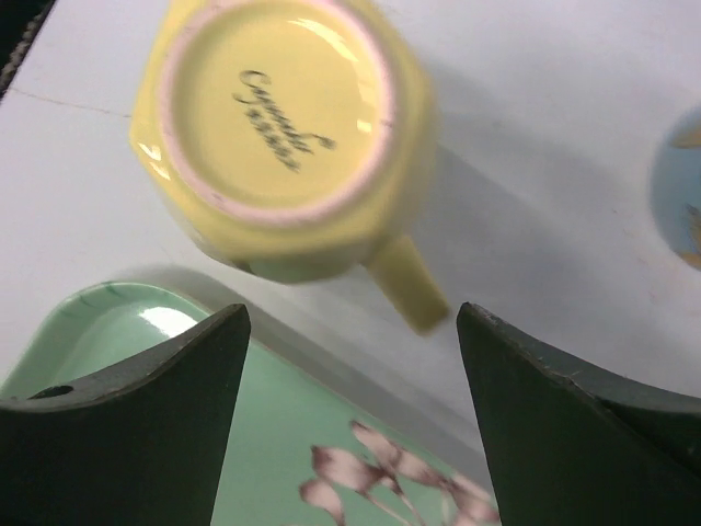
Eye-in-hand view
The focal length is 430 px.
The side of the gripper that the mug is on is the left.
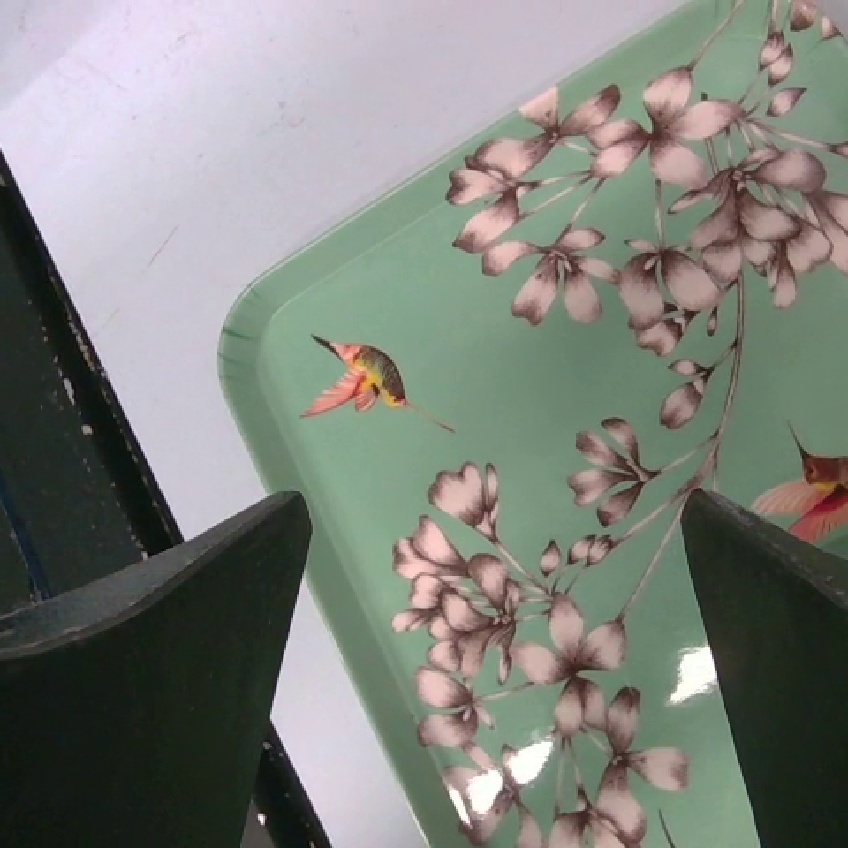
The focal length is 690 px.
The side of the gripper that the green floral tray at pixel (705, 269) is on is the right.
